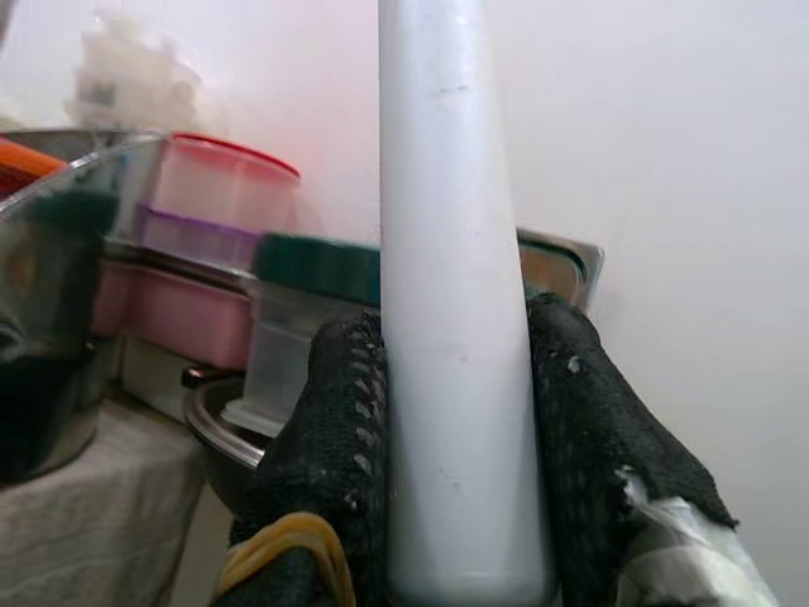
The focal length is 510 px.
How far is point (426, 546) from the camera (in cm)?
6.8
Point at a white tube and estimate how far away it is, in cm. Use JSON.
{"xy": [468, 527], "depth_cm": 6.8}
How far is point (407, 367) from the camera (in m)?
0.079
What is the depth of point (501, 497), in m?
0.070
